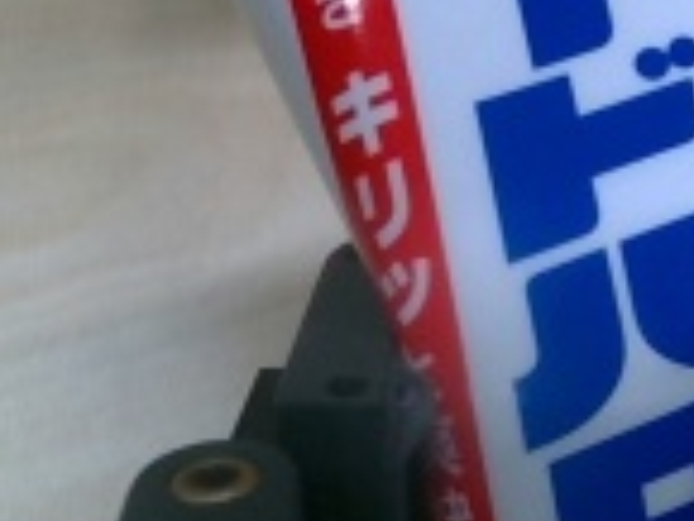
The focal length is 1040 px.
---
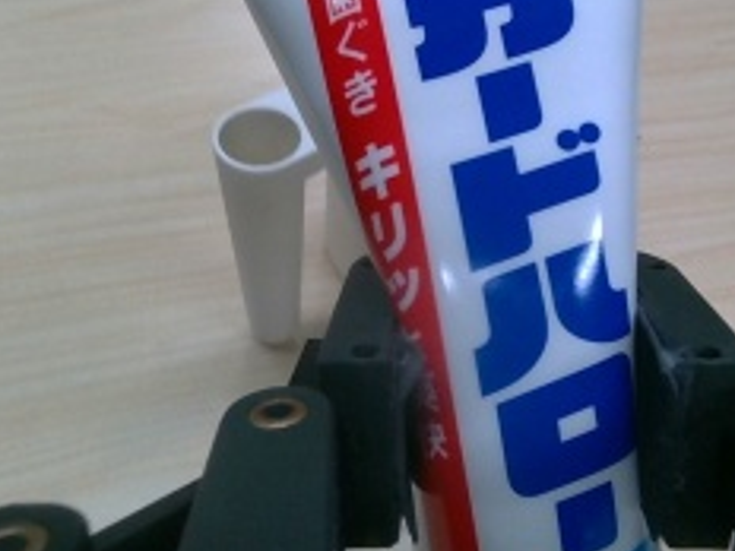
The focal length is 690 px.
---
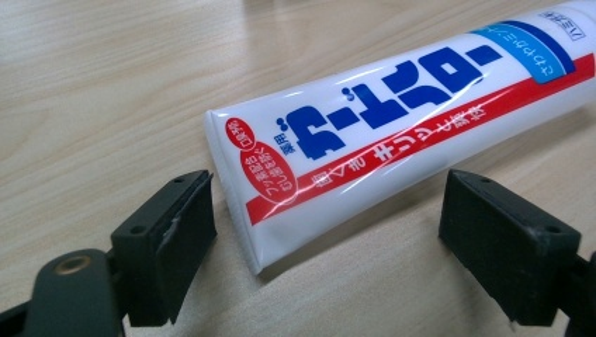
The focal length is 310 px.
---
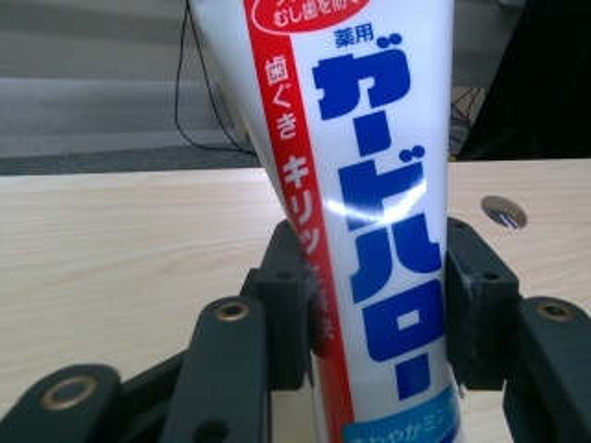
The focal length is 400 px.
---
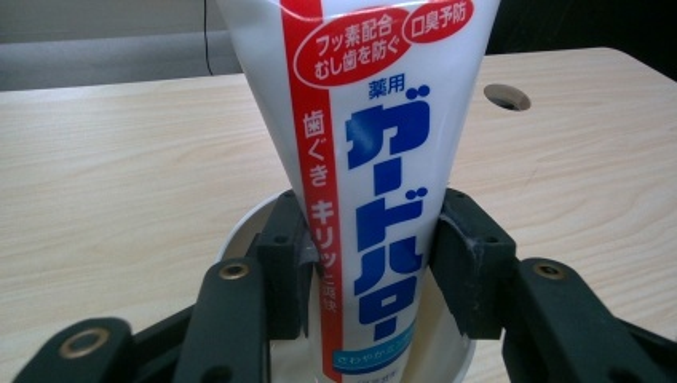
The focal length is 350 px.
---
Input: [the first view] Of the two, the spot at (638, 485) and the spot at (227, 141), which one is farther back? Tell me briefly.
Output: Looks like the spot at (227, 141).
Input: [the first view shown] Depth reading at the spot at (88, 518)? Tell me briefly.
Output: It's 0.176 metres away.
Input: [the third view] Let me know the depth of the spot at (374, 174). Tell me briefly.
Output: It's 0.092 metres away.
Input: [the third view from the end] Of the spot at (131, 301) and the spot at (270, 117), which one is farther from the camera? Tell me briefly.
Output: The spot at (270, 117) is deeper.
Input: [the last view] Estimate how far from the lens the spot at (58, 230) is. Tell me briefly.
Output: I'd say 0.206 metres.
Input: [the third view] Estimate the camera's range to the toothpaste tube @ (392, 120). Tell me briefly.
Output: I'd estimate 0.095 metres.
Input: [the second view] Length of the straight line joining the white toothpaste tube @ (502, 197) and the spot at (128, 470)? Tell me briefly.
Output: About 0.184 metres apart.
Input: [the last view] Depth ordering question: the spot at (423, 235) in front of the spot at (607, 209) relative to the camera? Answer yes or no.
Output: Yes
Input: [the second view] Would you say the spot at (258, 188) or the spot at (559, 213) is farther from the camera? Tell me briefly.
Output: The spot at (258, 188) is more distant.
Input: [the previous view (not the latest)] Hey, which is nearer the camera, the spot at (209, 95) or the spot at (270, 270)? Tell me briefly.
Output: The spot at (270, 270).
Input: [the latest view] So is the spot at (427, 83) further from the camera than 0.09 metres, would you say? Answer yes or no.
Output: No
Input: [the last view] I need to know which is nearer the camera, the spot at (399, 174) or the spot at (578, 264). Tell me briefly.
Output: It's the spot at (399, 174).
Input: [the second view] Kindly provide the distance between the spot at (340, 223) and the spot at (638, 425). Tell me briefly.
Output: About 0.181 metres, straight-line.
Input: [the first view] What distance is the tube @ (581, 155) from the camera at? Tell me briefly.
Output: About 0.077 metres from the camera.
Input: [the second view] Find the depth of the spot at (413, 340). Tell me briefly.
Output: It's 0.082 metres away.
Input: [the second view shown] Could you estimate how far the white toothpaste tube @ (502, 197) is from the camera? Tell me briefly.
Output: Maybe 0.078 metres.
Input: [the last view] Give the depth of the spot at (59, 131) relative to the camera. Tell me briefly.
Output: Maybe 0.260 metres.
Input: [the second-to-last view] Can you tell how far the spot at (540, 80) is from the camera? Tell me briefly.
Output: Somewhere near 1.233 metres.
